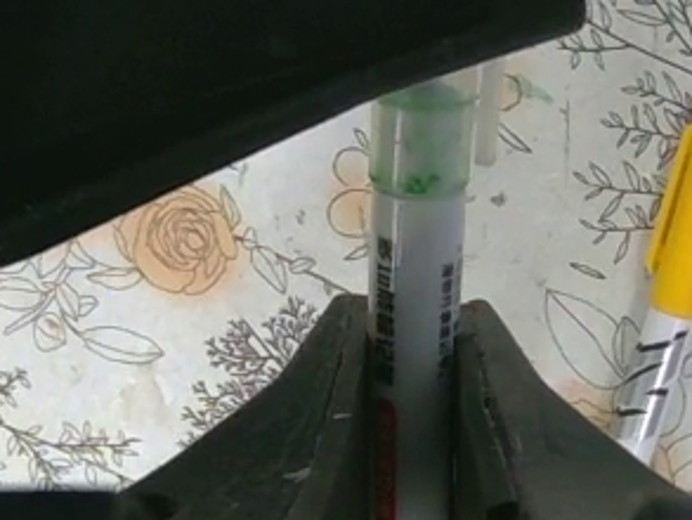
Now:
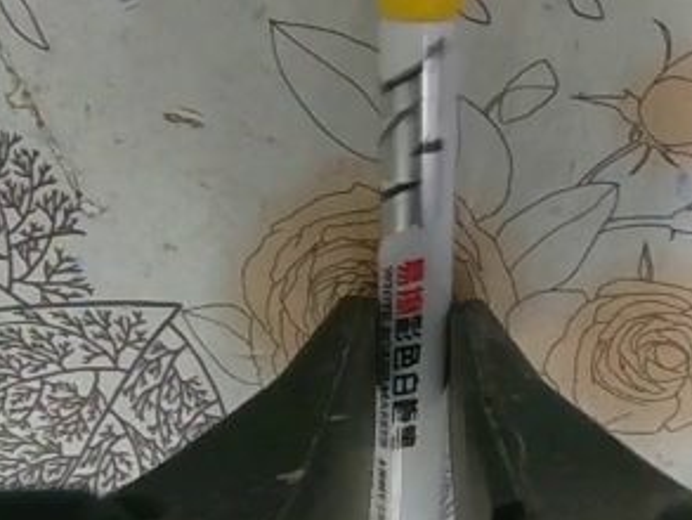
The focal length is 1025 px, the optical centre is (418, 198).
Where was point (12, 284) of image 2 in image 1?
hidden
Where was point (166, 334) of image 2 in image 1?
hidden
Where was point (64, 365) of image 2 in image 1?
hidden
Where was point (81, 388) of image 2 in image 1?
hidden
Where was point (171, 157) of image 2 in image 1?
hidden
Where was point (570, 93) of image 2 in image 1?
out of view
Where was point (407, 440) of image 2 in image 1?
out of view
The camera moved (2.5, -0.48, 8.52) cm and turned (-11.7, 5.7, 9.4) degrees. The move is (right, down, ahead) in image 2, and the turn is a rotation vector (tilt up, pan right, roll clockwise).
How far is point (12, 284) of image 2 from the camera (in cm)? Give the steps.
In image 1: hidden, so can't triangulate
Depth ≈ 15.4 cm
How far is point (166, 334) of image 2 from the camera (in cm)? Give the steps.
In image 1: hidden, so can't triangulate
Depth ≈ 15.5 cm
